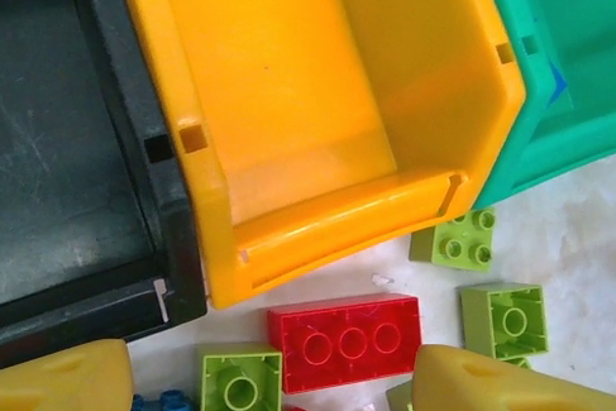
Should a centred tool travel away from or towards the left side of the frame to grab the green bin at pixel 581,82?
Away from.
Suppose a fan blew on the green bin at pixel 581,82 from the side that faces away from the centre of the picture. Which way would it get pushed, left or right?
Left.
